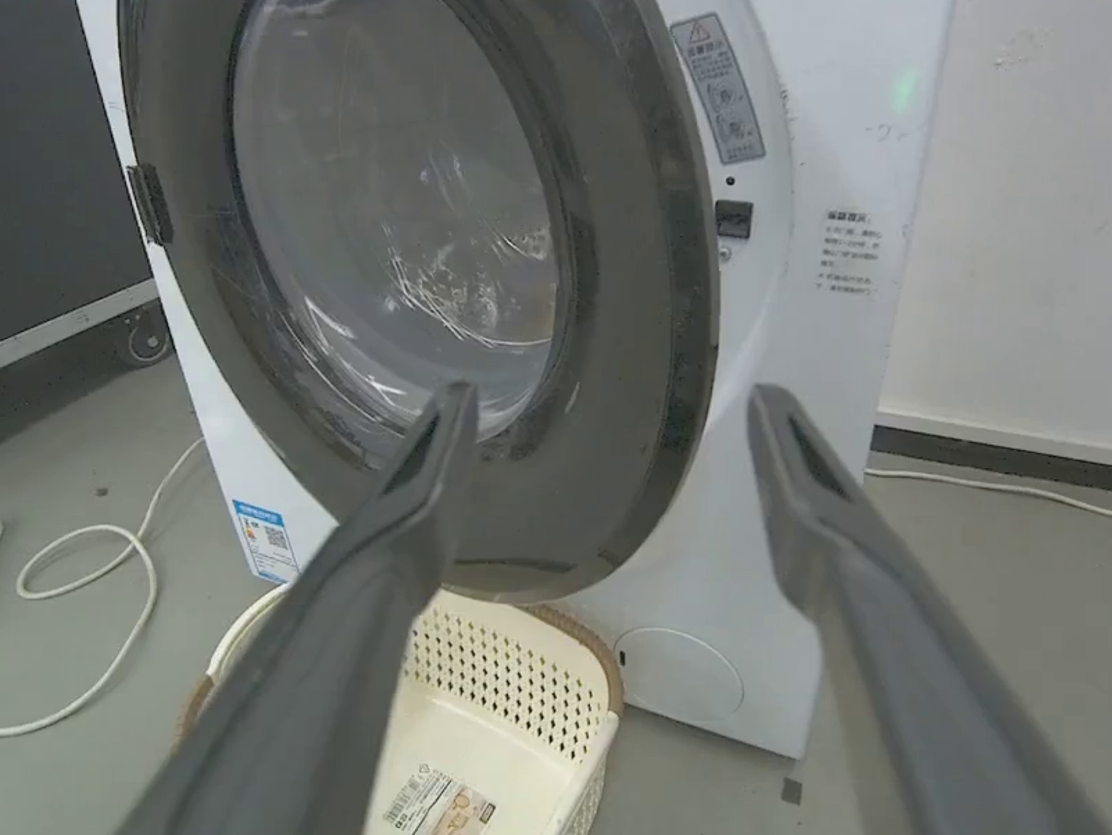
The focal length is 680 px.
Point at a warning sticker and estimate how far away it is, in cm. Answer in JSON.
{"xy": [718, 86], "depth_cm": 37.7}
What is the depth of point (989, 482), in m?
0.93
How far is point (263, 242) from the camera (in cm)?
52.1
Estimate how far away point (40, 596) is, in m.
0.80
